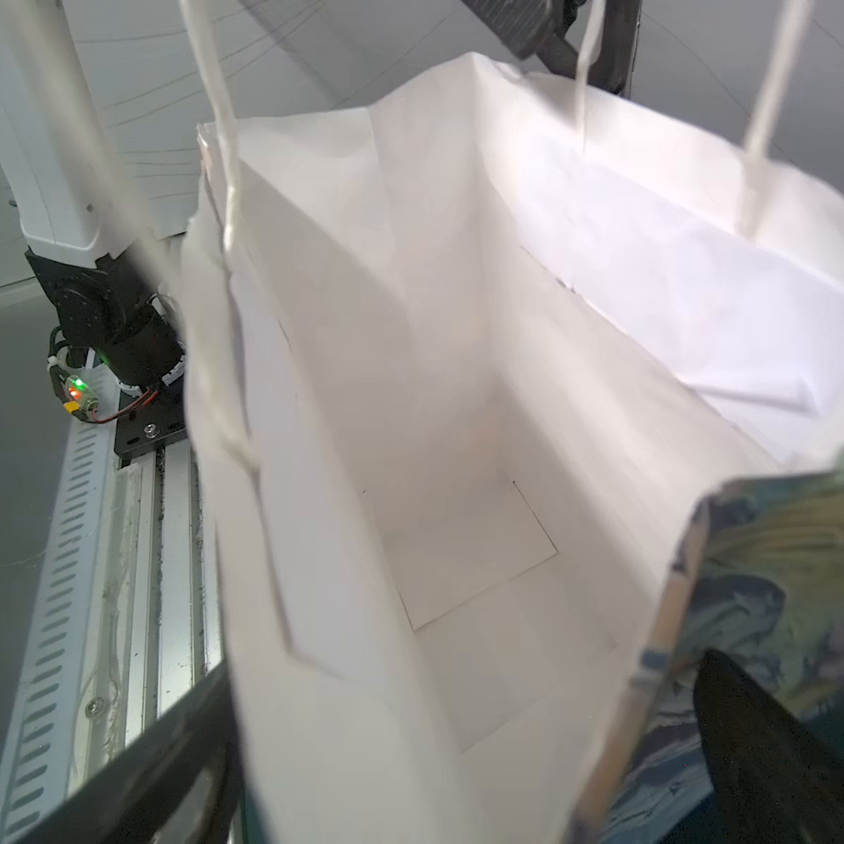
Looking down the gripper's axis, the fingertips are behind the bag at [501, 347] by 19.6 centimeters.
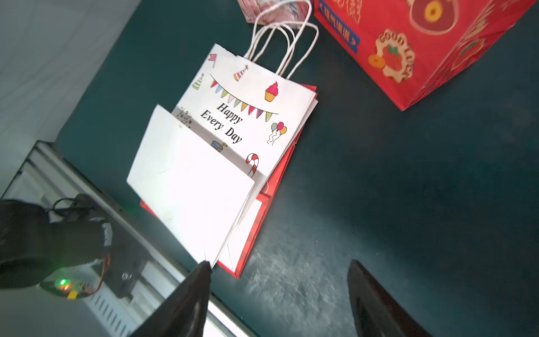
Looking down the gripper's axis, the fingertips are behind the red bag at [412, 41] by 16.5 centimeters.
